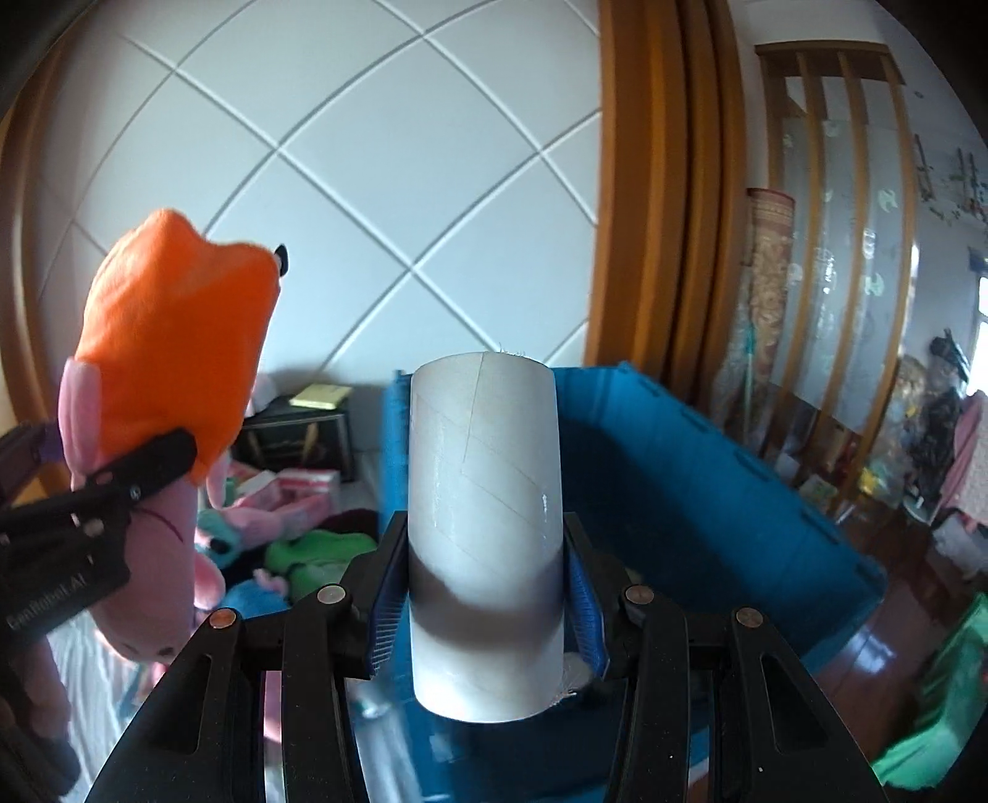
To grasp the white cardboard tube, what opening width is needed (cm)? -> Approx. 4.2 cm.
Which one's further back, the black box or the white cardboard tube? -> The black box.
